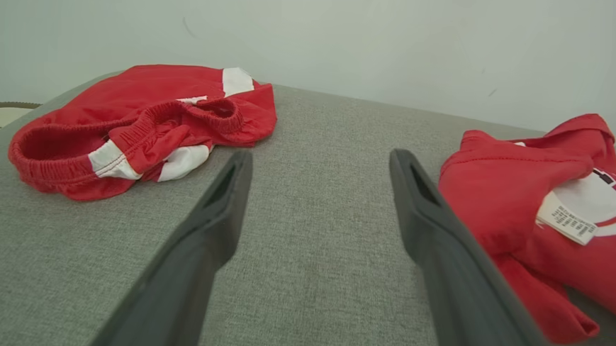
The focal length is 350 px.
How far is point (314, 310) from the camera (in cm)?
19.2
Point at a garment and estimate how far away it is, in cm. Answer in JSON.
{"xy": [137, 130], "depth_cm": 24.4}
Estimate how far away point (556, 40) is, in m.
0.565
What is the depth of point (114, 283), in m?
0.192
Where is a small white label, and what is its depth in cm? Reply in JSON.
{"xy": [553, 213], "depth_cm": 18.6}
